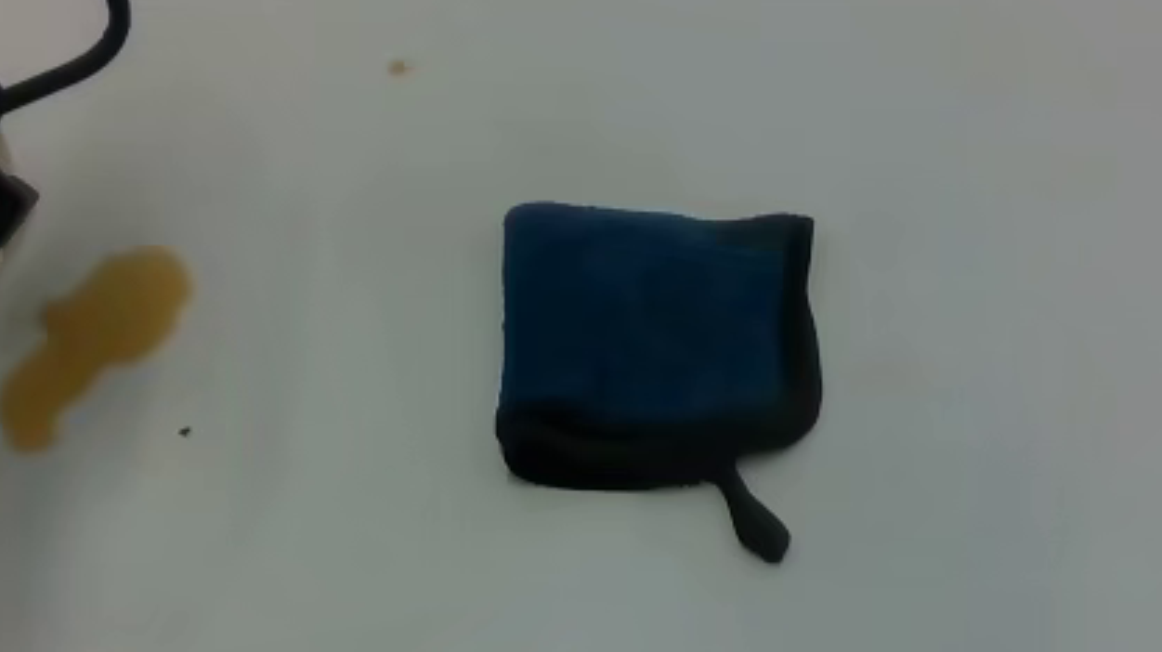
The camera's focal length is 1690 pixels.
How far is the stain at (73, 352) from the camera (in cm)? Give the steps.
True size ≈ 8.9 cm
Endpoints: (1, 418), (178, 260)
Size in pixels = sqrt((178 - 1)^2 + (418 - 260)^2) = 237 px
Distance = focal length * true size / size in pixels = 1690 * 8.9 / 237 = 63.5 cm
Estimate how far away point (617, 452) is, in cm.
56.8
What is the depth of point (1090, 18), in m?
0.685
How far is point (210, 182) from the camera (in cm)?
65.9
